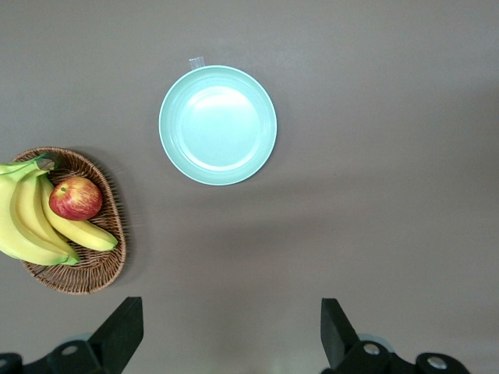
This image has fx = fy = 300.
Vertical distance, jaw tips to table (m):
0.389
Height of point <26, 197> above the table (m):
0.078
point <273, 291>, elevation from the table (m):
0.000
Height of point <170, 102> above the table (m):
0.017
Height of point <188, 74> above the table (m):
0.017
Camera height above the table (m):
0.536
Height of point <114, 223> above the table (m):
0.023
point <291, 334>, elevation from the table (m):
0.000
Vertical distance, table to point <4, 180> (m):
0.103
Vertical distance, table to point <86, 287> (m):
0.026
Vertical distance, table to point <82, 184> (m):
0.051
